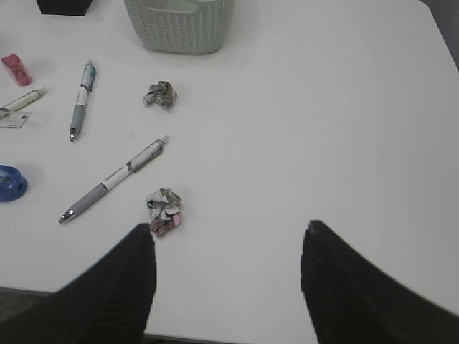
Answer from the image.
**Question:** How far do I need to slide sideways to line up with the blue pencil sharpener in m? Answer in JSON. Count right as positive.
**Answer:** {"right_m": -0.219}

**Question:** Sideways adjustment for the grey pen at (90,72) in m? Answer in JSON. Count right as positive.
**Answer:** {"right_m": -0.182}

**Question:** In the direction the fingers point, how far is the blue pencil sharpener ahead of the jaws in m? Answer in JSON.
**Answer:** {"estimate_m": 0.231}

